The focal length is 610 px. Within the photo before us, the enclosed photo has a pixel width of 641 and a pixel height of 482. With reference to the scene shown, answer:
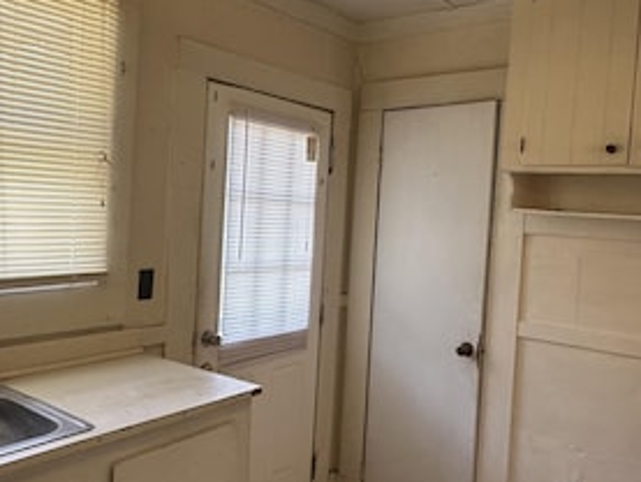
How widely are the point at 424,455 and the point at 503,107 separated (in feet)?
5.57

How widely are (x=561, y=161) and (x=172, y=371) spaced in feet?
5.38

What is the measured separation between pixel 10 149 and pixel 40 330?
0.60 metres

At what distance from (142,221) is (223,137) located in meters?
0.51

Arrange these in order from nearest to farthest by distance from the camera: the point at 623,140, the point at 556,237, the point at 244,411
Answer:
the point at 244,411
the point at 623,140
the point at 556,237

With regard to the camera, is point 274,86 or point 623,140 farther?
point 274,86

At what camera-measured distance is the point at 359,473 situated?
10.7 ft

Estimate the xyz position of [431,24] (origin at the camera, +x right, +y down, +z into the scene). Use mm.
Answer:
(544, -1062, 3002)

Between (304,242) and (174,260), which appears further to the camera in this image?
(304,242)

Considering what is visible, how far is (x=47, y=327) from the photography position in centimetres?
203

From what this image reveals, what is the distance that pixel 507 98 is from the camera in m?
2.48

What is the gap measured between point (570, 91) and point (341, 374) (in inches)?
72.7

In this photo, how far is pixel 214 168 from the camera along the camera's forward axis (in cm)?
254

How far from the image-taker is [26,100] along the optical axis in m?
1.92

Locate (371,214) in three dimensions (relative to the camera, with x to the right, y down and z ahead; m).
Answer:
(0.26, -0.14, 3.20)

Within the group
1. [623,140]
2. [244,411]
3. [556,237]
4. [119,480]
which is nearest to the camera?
[119,480]

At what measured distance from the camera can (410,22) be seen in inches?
121

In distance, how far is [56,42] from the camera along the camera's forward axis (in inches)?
78.1

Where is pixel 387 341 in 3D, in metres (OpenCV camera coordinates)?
(0.34, 0.52, 3.15)

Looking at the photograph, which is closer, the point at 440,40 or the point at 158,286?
the point at 158,286

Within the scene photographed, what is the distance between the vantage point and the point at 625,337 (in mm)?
2447

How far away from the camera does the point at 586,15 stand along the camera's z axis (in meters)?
2.30

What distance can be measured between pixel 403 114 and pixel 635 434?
1751 mm
